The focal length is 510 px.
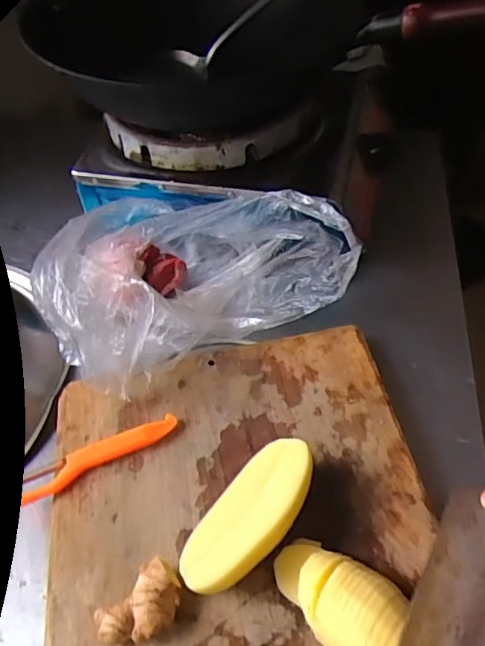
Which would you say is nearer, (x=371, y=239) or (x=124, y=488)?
(x=124, y=488)

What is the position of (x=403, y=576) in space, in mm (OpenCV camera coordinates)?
(123, 194, 394)

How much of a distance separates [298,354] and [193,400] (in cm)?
11.6

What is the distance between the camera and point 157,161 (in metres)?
0.589

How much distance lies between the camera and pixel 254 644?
1.227 ft

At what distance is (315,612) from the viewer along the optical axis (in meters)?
0.352

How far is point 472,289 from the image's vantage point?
1559 millimetres

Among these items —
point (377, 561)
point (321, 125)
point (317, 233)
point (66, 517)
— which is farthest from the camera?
point (321, 125)

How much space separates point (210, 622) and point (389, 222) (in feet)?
1.613

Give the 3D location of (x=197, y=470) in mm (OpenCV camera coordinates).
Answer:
(-41, 133, 462)

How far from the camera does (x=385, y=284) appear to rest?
1.989 ft

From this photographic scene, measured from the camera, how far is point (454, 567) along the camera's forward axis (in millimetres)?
308

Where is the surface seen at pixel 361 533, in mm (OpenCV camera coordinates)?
(96, 170, 414)

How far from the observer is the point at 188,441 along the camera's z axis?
47.9cm

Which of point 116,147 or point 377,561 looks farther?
point 116,147

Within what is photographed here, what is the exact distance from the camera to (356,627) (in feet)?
1.104

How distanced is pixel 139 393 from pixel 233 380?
0.094 meters

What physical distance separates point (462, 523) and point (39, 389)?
17.74 inches

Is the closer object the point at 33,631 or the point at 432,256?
the point at 33,631

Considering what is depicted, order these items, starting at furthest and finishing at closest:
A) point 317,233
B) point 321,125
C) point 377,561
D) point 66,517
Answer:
1. point 321,125
2. point 317,233
3. point 66,517
4. point 377,561

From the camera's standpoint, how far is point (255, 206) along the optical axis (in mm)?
503

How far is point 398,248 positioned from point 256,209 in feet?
0.742

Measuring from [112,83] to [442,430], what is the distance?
0.444m
